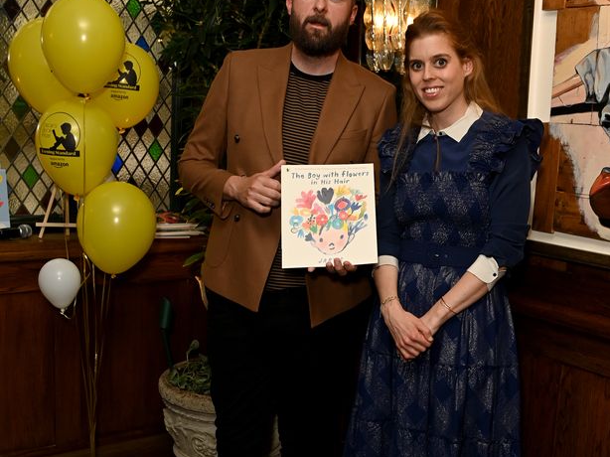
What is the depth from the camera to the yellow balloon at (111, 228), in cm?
278.9
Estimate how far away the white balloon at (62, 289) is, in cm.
280.3
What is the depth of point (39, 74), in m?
2.801
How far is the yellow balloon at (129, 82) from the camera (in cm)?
289.5
